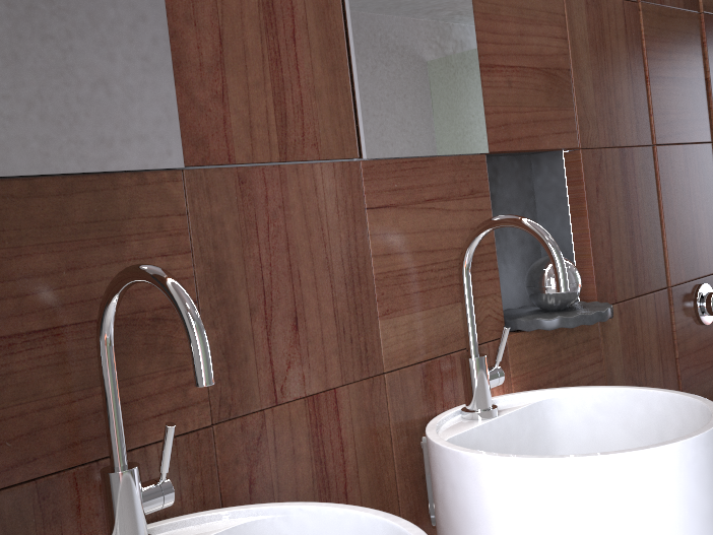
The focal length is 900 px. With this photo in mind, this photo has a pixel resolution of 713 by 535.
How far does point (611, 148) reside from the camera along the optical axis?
1863mm

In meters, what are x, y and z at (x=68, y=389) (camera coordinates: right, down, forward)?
(-0.31, 0.13, 0.98)

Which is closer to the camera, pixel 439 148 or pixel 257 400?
pixel 257 400

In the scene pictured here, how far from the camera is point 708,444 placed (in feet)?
3.80

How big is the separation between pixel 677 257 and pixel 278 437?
1219mm

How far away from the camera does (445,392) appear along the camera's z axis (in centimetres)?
144

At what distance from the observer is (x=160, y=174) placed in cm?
107

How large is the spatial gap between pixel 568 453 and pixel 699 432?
37cm

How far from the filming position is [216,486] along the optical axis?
111 centimetres

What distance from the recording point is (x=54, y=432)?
0.96 meters

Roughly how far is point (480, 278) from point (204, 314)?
0.57 meters

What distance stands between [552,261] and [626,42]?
2.81ft

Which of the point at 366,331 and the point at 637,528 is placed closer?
the point at 637,528

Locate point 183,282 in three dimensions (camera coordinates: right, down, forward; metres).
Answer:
(-0.21, 0.02, 1.09)

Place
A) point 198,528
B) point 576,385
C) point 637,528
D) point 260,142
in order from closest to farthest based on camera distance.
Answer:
point 198,528 → point 637,528 → point 260,142 → point 576,385

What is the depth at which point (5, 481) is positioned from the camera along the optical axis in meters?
0.92

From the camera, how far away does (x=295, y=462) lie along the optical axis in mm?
1206

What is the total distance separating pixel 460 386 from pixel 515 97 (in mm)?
535

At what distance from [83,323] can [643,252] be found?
1.32 meters

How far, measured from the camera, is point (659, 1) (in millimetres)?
2046

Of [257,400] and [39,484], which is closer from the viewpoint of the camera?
[39,484]

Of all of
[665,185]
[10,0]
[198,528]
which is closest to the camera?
[10,0]

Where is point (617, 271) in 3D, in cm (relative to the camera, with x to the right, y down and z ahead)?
(53, 1, 185)
